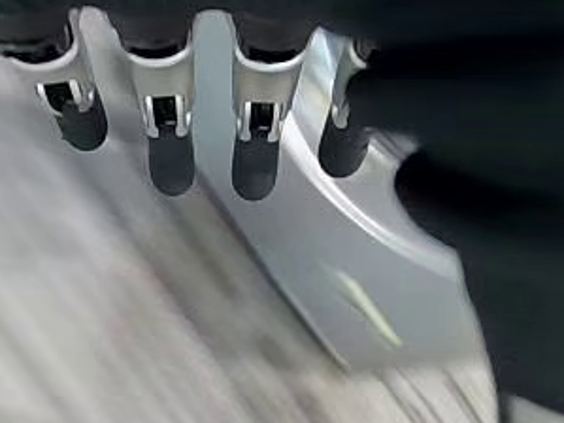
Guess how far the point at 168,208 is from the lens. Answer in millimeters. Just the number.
712
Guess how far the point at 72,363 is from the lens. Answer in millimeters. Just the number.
593
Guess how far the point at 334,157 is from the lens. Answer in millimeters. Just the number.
199
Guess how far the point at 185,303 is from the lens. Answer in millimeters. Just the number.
682
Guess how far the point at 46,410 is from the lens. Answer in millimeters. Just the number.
566
